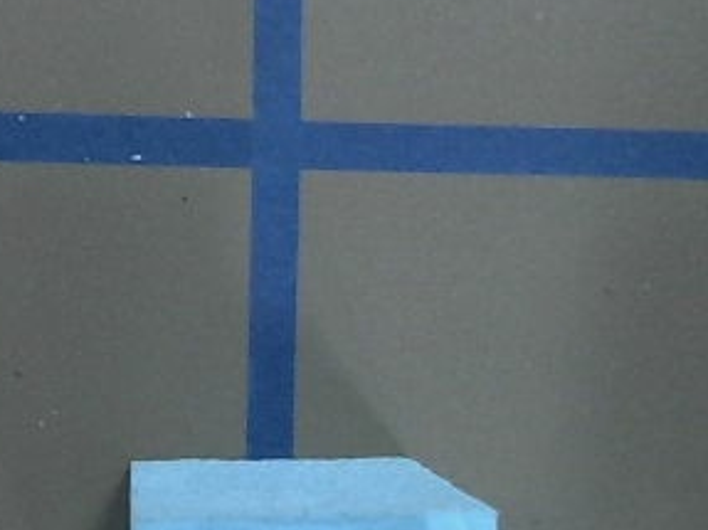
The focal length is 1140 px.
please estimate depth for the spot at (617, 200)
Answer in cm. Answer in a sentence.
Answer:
From the lens, the spot at (617, 200) is about 25.0 centimetres away.
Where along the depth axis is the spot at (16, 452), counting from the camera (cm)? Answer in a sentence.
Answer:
The camera sees the spot at (16, 452) at a depth of 22.8 centimetres.
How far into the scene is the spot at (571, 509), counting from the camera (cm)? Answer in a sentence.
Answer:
The spot at (571, 509) lies at roughly 24.9 centimetres from the camera.
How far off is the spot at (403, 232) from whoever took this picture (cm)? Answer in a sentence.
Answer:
The photo places the spot at (403, 232) at a depth of 24.2 centimetres.
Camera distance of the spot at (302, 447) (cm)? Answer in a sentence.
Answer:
Relative to the camera, the spot at (302, 447) sits at a depth of 23.8 centimetres.
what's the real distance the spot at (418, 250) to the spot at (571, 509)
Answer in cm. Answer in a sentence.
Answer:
The spot at (418, 250) and the spot at (571, 509) sit about 6.5 centimetres from each other.
